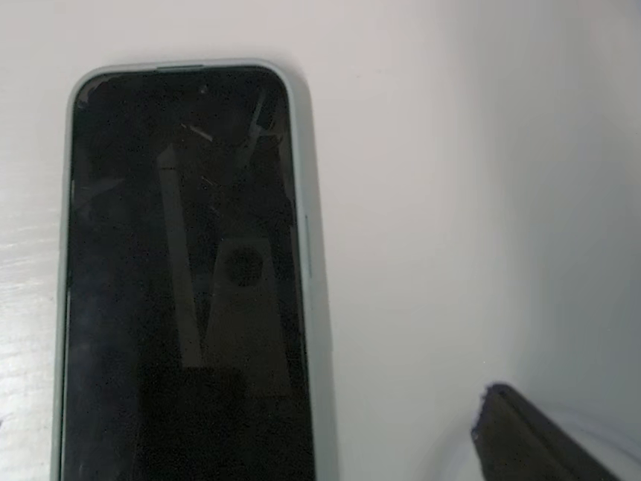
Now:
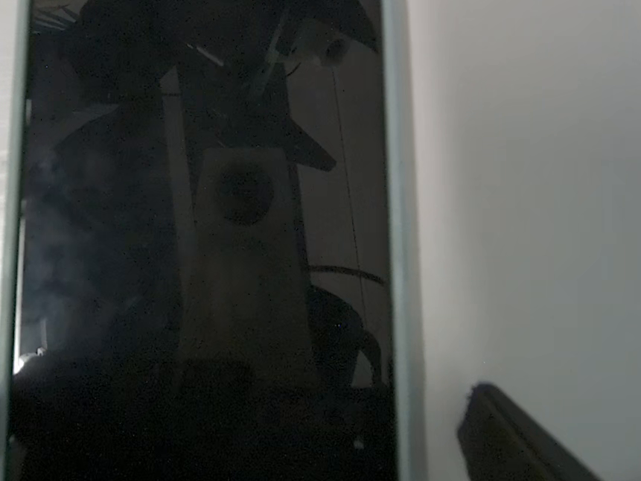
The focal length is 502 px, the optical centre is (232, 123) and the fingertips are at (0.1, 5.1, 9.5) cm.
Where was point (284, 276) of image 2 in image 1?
[270, 319]
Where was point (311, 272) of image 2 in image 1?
[283, 312]
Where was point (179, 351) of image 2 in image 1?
[186, 360]
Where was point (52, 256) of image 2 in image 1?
[91, 292]
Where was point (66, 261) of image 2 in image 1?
[101, 295]
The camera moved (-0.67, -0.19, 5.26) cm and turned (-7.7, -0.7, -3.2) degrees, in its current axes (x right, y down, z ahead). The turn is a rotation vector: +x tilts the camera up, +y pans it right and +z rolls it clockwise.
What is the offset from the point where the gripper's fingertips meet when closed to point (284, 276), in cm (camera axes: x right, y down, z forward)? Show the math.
In image 1: (270, 319)
Lens distortion: small, but non-square pixels can throw off triangulation
Estimated depth: about 9.4 cm
Right of the camera: about 1.0 cm
Down from the camera: about 2.7 cm
From the fingertips = (right, down, depth) - fingertips = (1.0, 2.7, 9.4) - (0.1, 5.1, 9.5) = (0.9, -2.4, -0.1) cm
Between the fingers? no
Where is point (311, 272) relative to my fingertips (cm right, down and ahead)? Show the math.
In image 1: (283, 312)
Lens distortion: small, but non-square pixels can throw off triangulation
Estimated depth: about 9.4 cm
Right of the camera: about 1.5 cm
Down from the camera: about 2.6 cm
From the fingertips = (right, down, depth) - fingertips = (1.5, 2.6, 9.4) - (0.1, 5.1, 9.5) = (1.4, -2.5, -0.1) cm
Between the fingers? no
